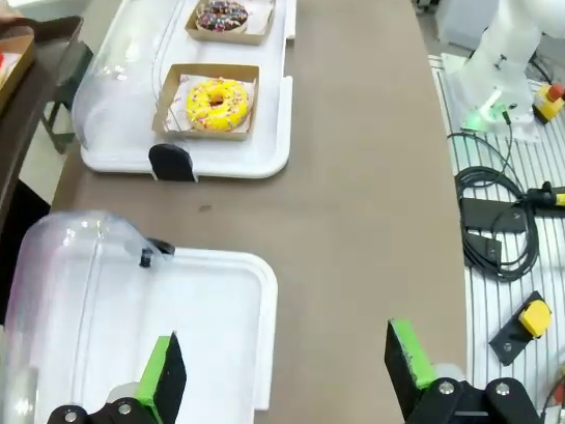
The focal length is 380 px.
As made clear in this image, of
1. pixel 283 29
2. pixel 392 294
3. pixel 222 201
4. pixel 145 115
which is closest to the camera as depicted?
pixel 392 294

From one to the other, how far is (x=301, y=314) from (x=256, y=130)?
0.263 metres

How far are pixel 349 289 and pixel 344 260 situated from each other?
3.8 cm

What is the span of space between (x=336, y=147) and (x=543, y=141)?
60.0cm

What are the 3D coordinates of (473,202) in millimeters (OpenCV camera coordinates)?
(368, -20, 660)

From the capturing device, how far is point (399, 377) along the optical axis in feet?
0.378

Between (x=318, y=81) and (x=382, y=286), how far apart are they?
34.0cm

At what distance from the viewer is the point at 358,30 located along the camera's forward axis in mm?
646

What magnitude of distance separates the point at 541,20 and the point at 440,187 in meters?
0.361

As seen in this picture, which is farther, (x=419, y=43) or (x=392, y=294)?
(x=419, y=43)

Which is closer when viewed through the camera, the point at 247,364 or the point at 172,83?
the point at 247,364

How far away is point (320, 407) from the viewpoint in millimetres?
395

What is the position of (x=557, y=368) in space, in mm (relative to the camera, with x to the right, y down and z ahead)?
(542, 302, 548)

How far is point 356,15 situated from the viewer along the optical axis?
0.666 m

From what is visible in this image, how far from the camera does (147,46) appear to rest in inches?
14.98

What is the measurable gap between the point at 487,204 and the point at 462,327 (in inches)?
12.70

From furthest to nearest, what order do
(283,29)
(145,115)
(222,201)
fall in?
(283,29), (145,115), (222,201)

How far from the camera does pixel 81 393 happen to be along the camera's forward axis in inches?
8.99

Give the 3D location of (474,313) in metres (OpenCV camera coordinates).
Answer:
(0.342, 0.178, 0.591)

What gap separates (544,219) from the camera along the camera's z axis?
0.667 metres

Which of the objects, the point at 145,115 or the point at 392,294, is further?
the point at 145,115

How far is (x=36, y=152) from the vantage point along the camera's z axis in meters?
1.503

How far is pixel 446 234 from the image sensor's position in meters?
0.489
